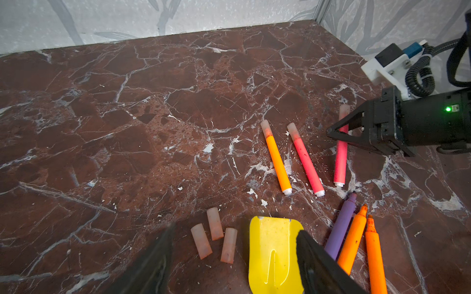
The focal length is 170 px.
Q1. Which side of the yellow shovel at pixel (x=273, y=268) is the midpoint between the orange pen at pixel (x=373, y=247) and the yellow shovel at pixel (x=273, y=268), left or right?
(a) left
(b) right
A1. (b)

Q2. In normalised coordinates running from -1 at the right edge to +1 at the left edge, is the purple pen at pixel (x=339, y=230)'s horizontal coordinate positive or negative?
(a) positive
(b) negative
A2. (b)

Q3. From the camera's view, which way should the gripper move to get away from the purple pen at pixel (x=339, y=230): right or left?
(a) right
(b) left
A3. (b)

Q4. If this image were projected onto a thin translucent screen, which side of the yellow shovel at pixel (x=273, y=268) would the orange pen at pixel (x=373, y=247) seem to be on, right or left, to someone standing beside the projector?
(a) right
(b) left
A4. (a)

